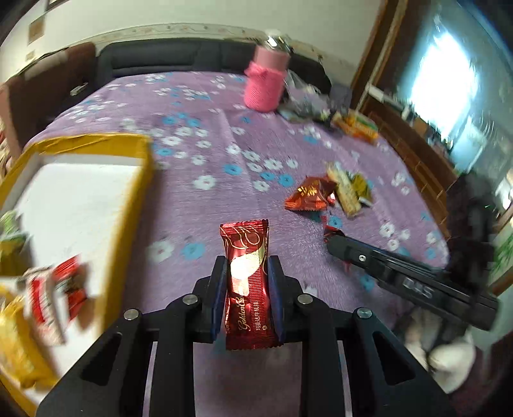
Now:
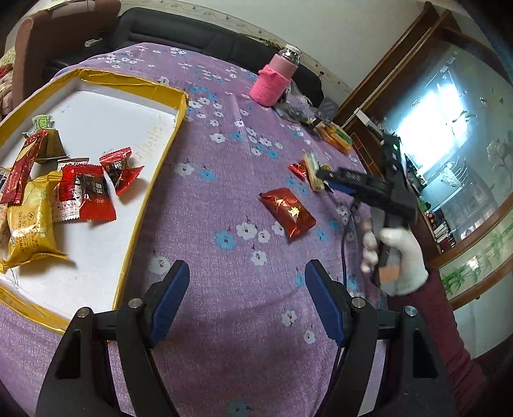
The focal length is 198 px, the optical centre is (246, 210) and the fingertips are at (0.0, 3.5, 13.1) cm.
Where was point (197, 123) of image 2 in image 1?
[176, 168]
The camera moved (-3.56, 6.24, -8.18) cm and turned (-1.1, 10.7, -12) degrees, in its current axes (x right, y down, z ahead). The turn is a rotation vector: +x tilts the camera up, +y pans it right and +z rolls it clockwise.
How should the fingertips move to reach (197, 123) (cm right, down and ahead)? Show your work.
Match in image 1: (176, 168)
Lens distortion: small
Corrected for the turn = (176, 168) rotated by (1.1, -10.7, 12) degrees = (143, 141)
Shift in x = 143 - 197 = -54 px
Pixels from centre = 143 - 246 = -103 px
Depth = (focal length · move right - pixels from centre · move ahead) / shift = (198 · (-3.56) - (-103) · (-8.18)) / (-54) = (-704.88 - 842.54) / (-54) = -1547.42 / (-54) = 28.7 cm
Right of the camera ≈ -7.8 cm
Down from the camera ≈ -13.8 cm
From the fingertips = (right, down, depth) - fingertips = (-7.8, -13.8, 28.7) - (0.0, 3.5, 13.1) = (-7.8, -17.3, 15.6) cm
If I closed now, would that point be between the fingertips? no
